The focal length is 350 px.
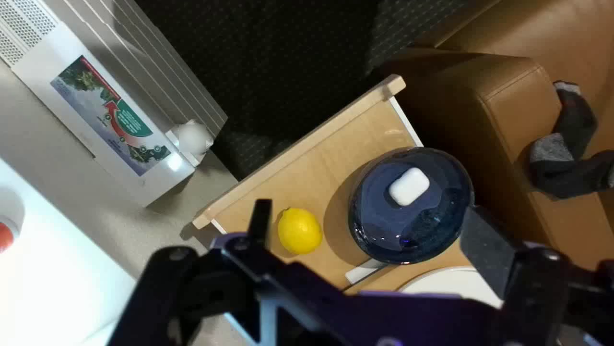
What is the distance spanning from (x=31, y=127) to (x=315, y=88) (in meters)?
0.799

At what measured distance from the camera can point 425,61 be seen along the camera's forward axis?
80.5 cm

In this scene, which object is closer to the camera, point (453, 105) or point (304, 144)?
point (304, 144)

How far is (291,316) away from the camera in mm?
89

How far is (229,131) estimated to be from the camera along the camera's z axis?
1.205 m

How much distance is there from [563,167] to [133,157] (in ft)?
2.303

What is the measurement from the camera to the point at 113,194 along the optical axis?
2.014ft

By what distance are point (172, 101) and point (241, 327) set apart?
67.6 centimetres

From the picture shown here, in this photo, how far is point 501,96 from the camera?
20.73 inches

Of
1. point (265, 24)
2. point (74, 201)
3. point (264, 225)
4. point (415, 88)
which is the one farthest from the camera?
point (265, 24)

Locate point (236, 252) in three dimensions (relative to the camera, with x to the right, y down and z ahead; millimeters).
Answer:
(-22, 24, 110)

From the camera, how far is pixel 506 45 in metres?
0.654

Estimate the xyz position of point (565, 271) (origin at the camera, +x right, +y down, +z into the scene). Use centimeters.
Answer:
(8.0, 3.0, 10.9)

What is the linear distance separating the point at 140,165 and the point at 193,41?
2.052ft

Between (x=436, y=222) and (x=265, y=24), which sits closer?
(x=436, y=222)

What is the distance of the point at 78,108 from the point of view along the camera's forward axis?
0.590 meters

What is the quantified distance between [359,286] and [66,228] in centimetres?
46.1

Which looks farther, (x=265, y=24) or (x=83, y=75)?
(x=265, y=24)

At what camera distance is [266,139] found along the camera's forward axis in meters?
1.219

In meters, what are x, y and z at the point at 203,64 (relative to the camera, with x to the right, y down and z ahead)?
(-0.336, -0.354, 1.134)

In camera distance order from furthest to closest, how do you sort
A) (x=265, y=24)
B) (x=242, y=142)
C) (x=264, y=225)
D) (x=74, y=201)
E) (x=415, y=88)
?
(x=242, y=142), (x=265, y=24), (x=415, y=88), (x=74, y=201), (x=264, y=225)

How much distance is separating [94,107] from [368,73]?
2.690ft

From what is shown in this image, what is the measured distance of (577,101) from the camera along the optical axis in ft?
1.795
